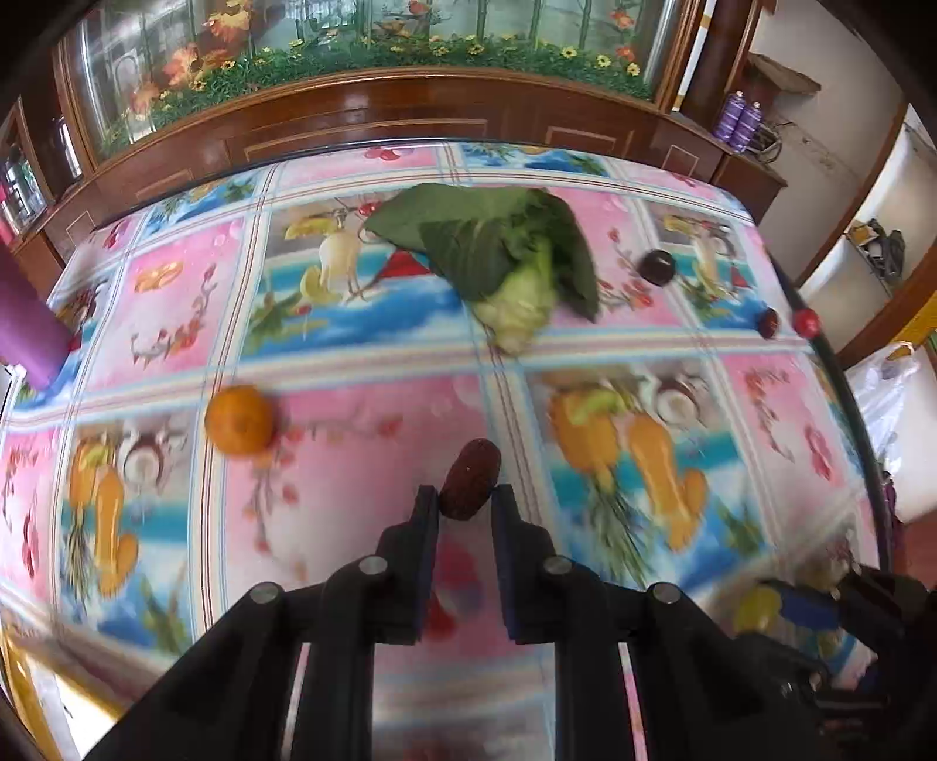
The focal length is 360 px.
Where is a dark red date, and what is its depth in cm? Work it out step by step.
Position in the image: (470, 479)
Edge pixels: (452, 518), (490, 441)
Size in pixels = sqrt((490 - 452)^2 + (518 - 441)^2) = 86 px
Actual size: about 2.9 cm
Distance from the camera = focal length * actual size / size in pixels = 360 * 2.9 / 86 = 12.1 cm
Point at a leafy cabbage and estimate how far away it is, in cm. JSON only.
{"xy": [516, 264], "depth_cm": 15.1}
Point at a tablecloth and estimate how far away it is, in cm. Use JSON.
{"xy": [363, 457], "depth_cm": 14.6}
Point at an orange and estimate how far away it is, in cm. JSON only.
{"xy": [240, 419], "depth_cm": 12.4}
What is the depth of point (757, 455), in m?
0.162
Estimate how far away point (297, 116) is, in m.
0.631
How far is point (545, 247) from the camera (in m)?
0.153
